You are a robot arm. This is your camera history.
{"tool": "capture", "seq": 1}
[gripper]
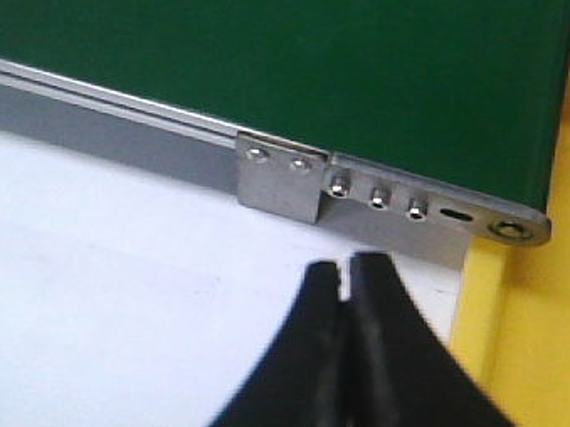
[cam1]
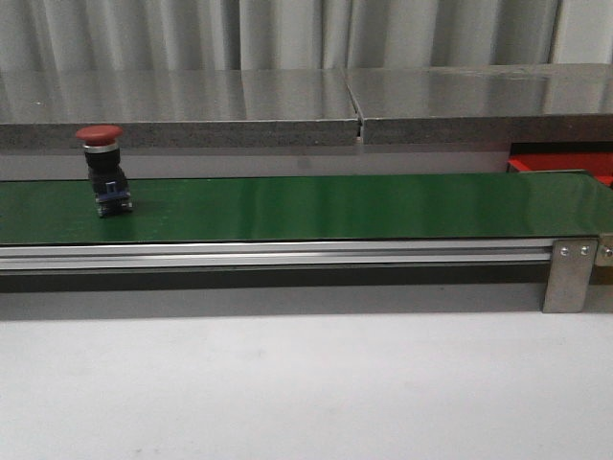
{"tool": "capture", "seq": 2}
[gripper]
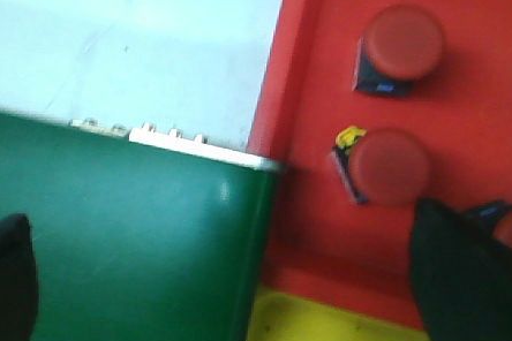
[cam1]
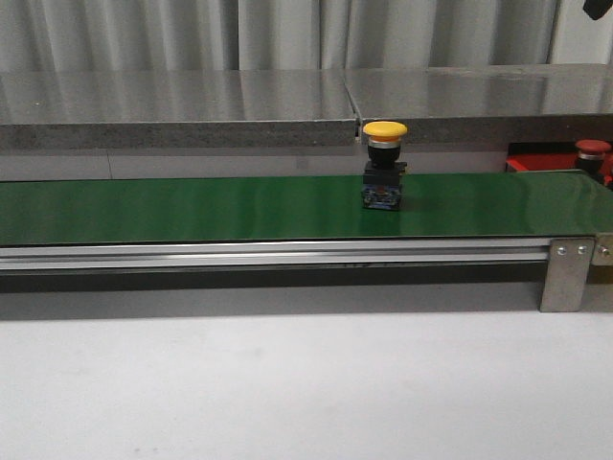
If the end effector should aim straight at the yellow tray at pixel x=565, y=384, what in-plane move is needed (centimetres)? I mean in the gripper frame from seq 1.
8.3 right, then 14.6 down
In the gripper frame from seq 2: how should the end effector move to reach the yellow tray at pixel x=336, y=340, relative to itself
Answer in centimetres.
6.4 right, then 17.4 down, then 15.9 forward
